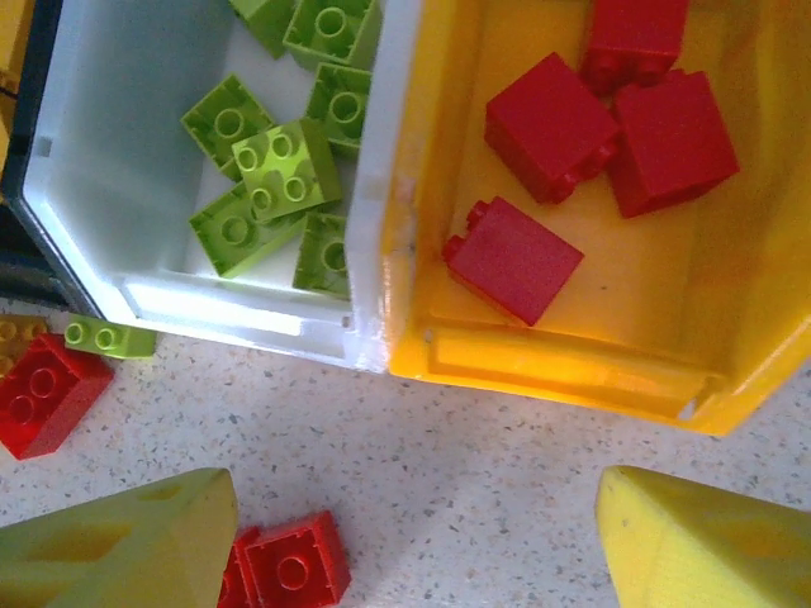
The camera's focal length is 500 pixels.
How far does the arm still need to advance before the fingertips are even with the green lego at (229, 114)? In m, please. Just the number.
0.157

Closer to the jaws, the green brick at (89, 335) or is it the yellow bin at (677, 326)?
yellow bin

Tell me the along-axis distance from the gripper's tips to the red lego at (511, 260). In m, please. Just the number.
0.098

Looking at the image, how far left or right of the fingertips is the red lego at (511, 260)? In m, please. Just the number. Count right as positive.
0.035

Determine the vertical component, in the gripper camera image, of the red lego at (511, 260)'s offset from the gripper's pointing line. In m, please. Just the number. Use signs: + is up.
0.010

How far left/right must the TCP travel to sit in line with the green lego at (229, 114)? In m, please. Just the number. Positive means right.
-0.078

